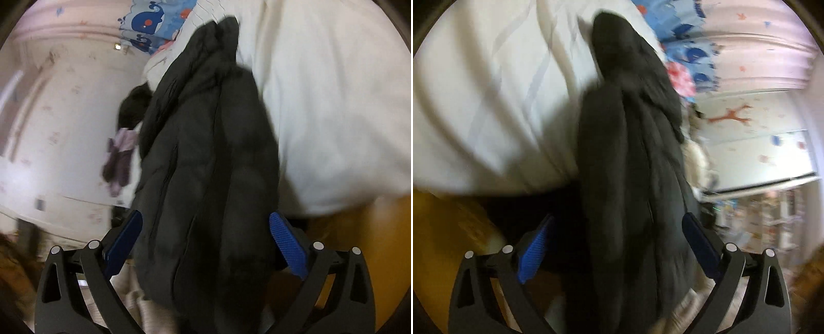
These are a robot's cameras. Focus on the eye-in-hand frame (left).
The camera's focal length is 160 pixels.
[INFO] pixel (306, 153) or pixel (143, 52) farther away: pixel (143, 52)
[INFO] lens-to-pixel (266, 219) distance: 125 mm
[INFO] pixel (308, 244) range from camera: 67 mm
